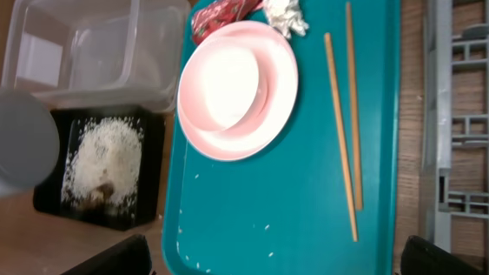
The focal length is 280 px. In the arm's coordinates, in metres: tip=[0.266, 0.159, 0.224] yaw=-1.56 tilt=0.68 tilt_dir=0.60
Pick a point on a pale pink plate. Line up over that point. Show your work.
Pale pink plate: at (229, 144)
Where the gripper would land: (361, 203)
Error right in the picture ≈ -0.166 m
Error up in the picture ≈ 0.070 m
Picture right, in the arm's axes = (cos(yaw), sin(yaw)) = (cos(-1.56), sin(-1.56)) = (0.011, -1.000)
Picture up, in the arm's axes = (-sin(yaw), cos(yaw)) = (1.000, 0.011)
Move = error right * picture right + error up * picture up = -0.166 * (0.011, -1.000) + 0.070 * (1.000, 0.011) = (0.068, 0.167) m
Target = tip + move = (0.266, 0.159) + (0.068, 0.167) = (0.334, 0.326) m
Distance to move = sqrt(0.068^2 + 0.167^2) = 0.180 m
Already lined up (within 0.02 m)? 0.180 >= 0.02, so no
